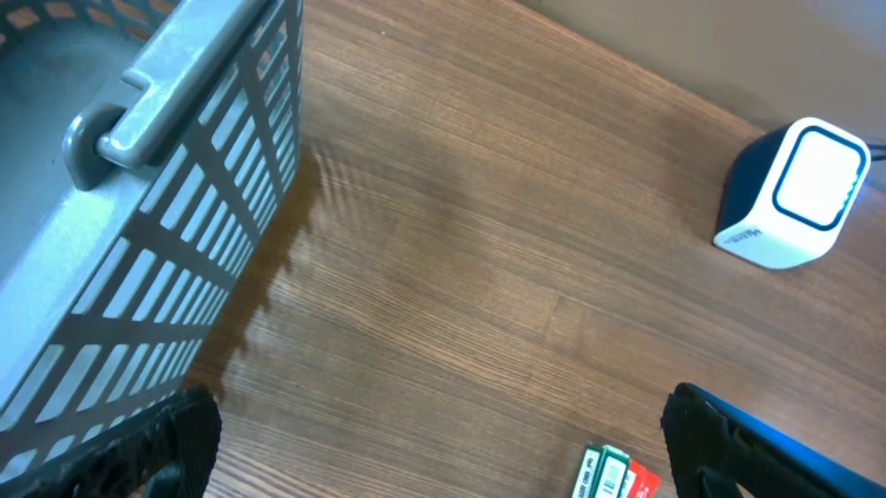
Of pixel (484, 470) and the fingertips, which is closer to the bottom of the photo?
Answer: Pixel (484, 470) is nearer the bottom of the photo than the fingertips.
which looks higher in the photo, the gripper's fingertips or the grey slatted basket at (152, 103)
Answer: The grey slatted basket at (152, 103) is higher in the photo.
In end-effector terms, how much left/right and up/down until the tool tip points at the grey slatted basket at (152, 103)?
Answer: Roughly 2.7 inches left and 2.2 inches up.
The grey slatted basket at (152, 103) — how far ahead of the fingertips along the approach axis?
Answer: Around 1.6 inches forward.
